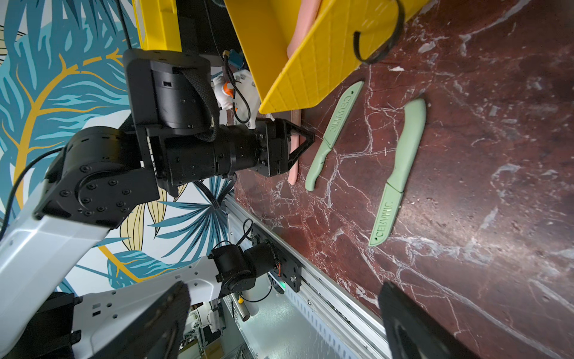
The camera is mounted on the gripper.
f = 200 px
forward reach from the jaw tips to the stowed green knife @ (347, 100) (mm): 203
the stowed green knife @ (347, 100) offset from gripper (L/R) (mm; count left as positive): -80
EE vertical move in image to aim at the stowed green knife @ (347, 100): up
